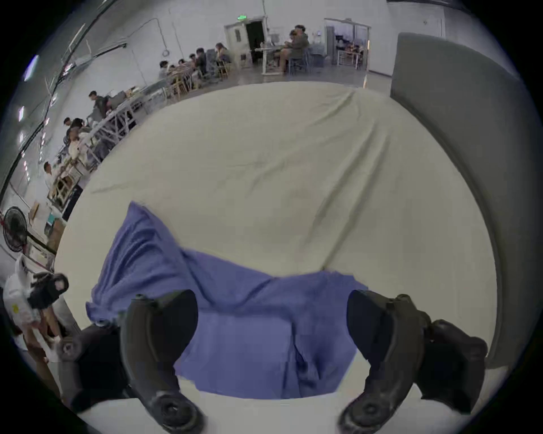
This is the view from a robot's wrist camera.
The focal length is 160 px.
How far from the spot at pixel (186, 208) is the spot at pixel (353, 252)? I need it in centimeters. Answer in JSON. -> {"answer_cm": 33.5}
which is deeper the spot at pixel (299, 78) or the spot at pixel (207, 228)
Answer in JSON. -> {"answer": "spot at pixel (299, 78)"}
Let me know the depth of the spot at pixel (186, 208). I need it in centimeters. Answer in JSON. -> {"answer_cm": 31.7}
